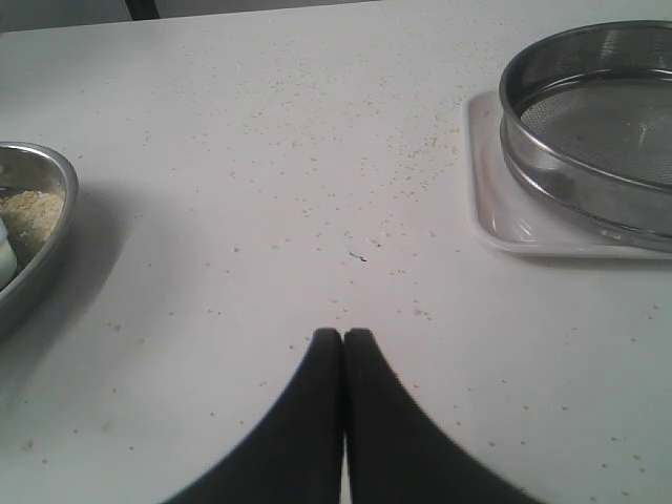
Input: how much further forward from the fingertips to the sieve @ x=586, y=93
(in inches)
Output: 12.6 inches.
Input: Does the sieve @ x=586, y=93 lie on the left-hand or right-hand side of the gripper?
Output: Right.
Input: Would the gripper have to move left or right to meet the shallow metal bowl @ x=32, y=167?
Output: Left.
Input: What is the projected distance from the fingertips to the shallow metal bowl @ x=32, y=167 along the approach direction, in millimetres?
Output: 284 millimetres.
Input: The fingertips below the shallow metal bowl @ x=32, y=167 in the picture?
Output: Yes.
